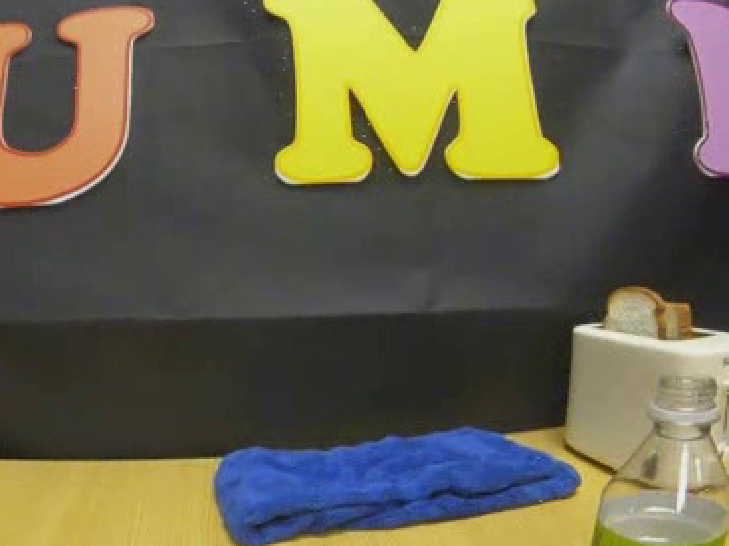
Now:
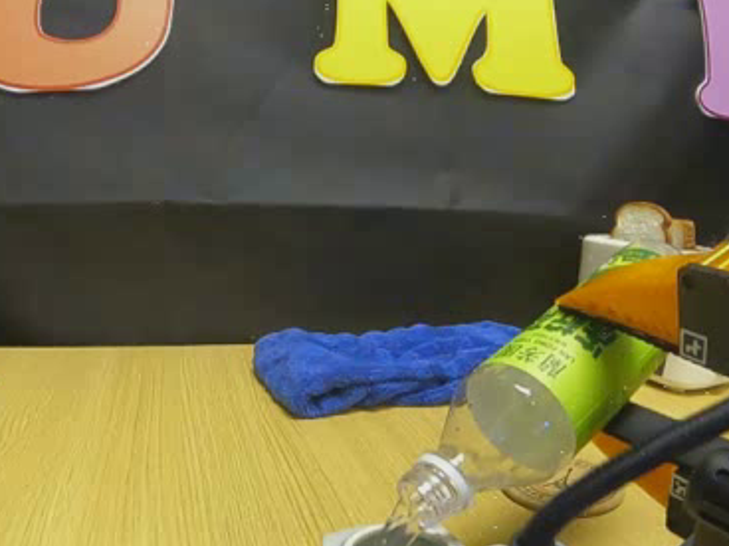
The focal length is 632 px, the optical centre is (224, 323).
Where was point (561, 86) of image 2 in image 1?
[543, 162]
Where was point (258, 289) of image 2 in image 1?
[232, 409]
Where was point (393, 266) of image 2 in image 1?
[367, 372]
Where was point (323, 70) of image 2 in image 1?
[286, 170]
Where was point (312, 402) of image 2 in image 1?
[255, 531]
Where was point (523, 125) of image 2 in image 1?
[504, 210]
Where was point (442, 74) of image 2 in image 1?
[412, 162]
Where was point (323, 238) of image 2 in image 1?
[292, 347]
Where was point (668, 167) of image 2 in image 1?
[667, 239]
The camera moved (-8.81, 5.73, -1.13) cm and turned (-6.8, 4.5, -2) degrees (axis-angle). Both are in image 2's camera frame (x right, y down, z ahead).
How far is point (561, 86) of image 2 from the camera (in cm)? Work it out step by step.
Same point in image 1: (543, 162)
Lens distortion: too large to triangulate
Depth ≈ 64.3 cm
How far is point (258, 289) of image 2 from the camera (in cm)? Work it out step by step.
Same point in image 1: (232, 409)
Lens distortion: too large to triangulate
Depth ≈ 69.4 cm
